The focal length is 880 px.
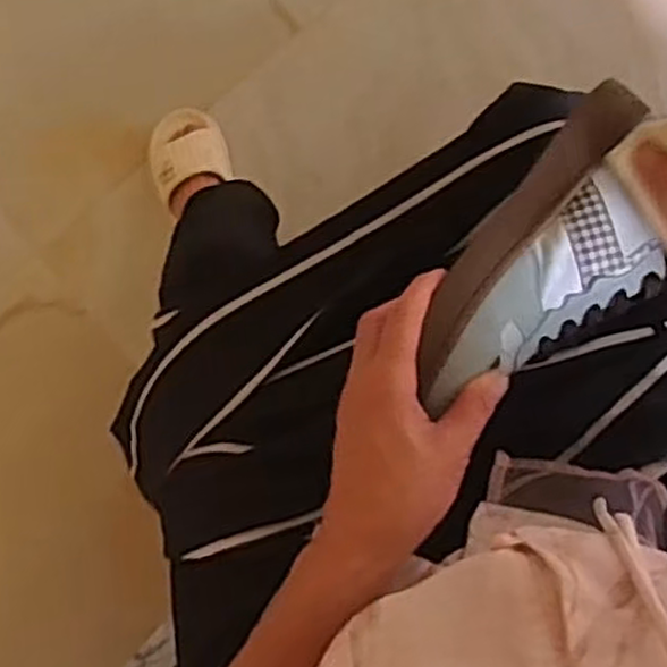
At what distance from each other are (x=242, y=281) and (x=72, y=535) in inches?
28.70

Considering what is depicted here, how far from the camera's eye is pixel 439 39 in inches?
51.78

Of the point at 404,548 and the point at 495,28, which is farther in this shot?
the point at 495,28

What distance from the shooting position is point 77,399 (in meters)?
1.294

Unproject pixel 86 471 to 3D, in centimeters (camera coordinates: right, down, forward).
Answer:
(-33.8, 18.3, 129.3)

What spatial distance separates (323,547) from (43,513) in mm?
909

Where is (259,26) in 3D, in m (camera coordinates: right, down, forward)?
(-0.113, -0.469, 1.296)

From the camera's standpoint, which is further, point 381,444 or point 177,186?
point 177,186

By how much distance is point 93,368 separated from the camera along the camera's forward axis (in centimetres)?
129.9

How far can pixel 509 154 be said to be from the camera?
643 millimetres

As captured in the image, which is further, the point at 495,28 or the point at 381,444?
the point at 495,28

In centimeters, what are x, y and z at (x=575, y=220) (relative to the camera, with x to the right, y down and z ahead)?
(14.8, -6.9, 51.9)

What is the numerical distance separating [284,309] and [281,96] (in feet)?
2.345

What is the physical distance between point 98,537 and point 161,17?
750 millimetres

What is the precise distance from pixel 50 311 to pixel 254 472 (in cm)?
75.1

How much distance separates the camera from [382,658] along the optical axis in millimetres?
376

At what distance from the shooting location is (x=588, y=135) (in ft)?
1.715

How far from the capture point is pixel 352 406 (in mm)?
498

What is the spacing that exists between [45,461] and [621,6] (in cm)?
108.7

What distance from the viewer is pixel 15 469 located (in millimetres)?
1287

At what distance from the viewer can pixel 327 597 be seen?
0.462 m
